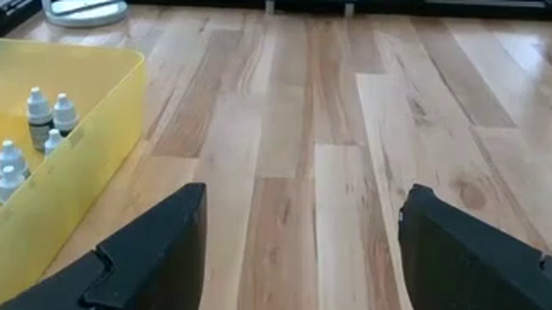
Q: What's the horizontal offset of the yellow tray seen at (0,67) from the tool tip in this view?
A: 23.3 centimeters left.
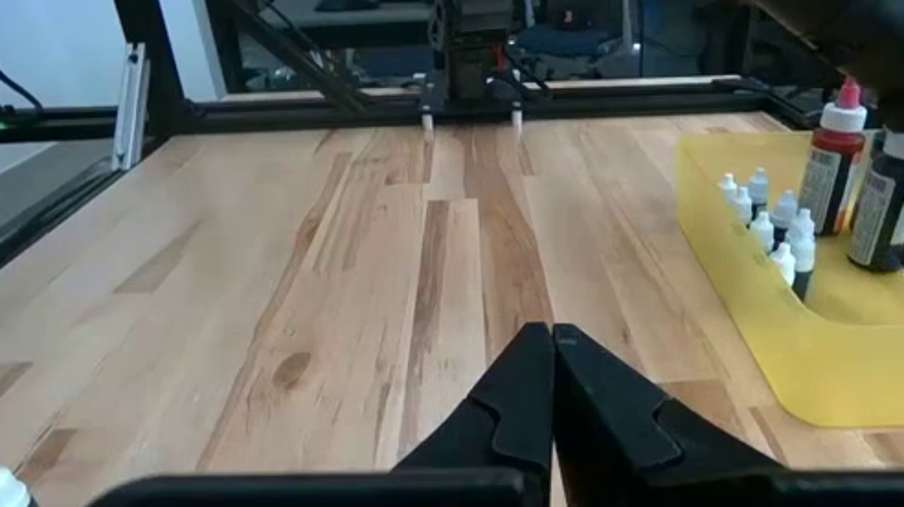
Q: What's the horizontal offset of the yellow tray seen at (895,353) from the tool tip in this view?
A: 16.7 centimeters right.
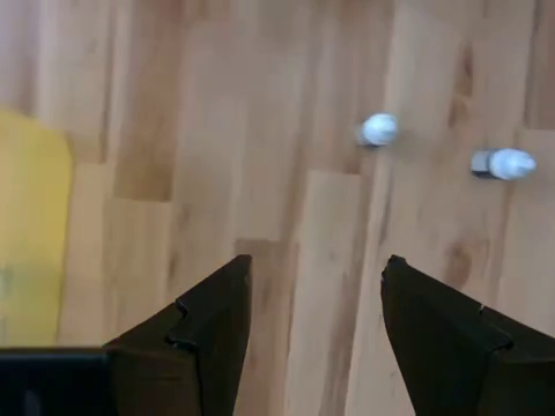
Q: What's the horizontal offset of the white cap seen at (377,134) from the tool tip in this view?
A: 3.9 centimeters right.
